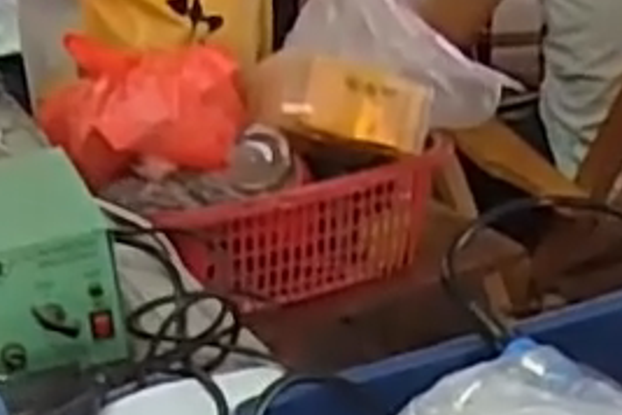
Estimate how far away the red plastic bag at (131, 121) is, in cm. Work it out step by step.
Endpoints: (39, 111), (247, 111)
Real size ~ 16.9 cm
Size in the image = 247 - 39 = 208 px
Focal length ~ 1320 px
Depth = focal length * real size / size in the image = 1320 * 16.9 / 208 = 107.2 cm
